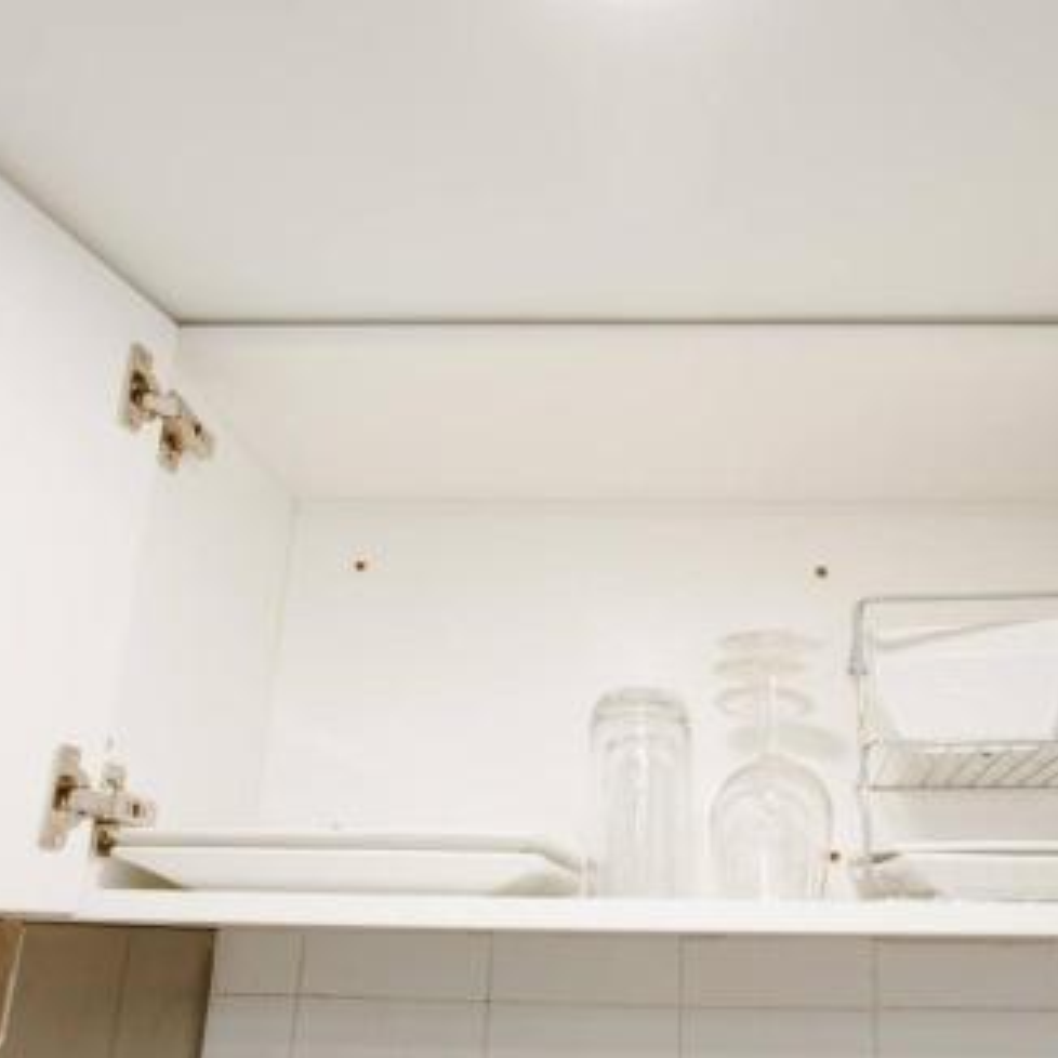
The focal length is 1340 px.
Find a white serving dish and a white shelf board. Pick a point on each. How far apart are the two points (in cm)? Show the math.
White serving dish: pixel (352, 871), depth ≈ 78.1 cm
White shelf board: pixel (679, 920), depth ≈ 74.4 cm
Offset across the image ≈ 19.2 cm
Depth offset = 78.1 − 74.4 = 3.7 cm
Straight-line distance = √(offset across the image² + depth offset²) = √(19.2² + 3.7²) = 19.6 cm
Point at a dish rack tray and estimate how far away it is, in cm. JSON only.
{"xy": [1017, 754], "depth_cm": 92.7}
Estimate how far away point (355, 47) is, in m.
0.68
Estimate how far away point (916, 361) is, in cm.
89.5
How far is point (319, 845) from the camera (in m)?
0.78
